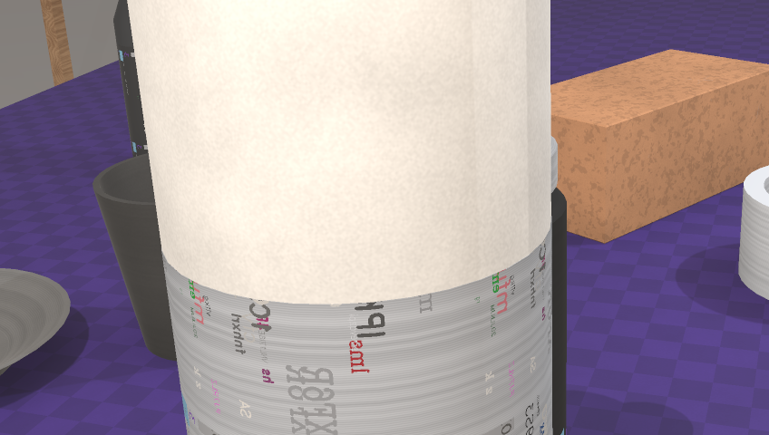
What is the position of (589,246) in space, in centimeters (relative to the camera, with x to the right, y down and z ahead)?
(11.6, 1.6, 62.9)

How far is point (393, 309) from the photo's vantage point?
21.4 centimetres

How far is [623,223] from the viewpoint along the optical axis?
2.089ft

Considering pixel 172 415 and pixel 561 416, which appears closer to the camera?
pixel 561 416

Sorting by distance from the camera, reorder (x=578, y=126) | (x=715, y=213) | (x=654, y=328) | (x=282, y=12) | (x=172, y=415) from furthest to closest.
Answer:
(x=715, y=213) → (x=578, y=126) → (x=654, y=328) → (x=172, y=415) → (x=282, y=12)

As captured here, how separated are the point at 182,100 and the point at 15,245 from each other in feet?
1.67

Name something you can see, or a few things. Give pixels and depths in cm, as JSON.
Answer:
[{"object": "box", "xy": [656, 138], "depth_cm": 63.7}]

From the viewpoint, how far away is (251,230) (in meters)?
0.21

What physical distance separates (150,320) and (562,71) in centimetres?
58.8

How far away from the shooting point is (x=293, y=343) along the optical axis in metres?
0.22

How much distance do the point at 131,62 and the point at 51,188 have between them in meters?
0.11

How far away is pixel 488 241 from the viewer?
0.719 feet

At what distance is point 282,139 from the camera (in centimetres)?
20.3

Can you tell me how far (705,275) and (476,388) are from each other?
0.39 meters

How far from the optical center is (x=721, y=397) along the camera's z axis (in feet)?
1.54

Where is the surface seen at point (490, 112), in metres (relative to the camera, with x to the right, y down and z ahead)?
(0.020, -0.020, 0.211)

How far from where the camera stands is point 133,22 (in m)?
0.22

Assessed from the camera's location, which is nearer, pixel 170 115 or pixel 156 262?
pixel 170 115
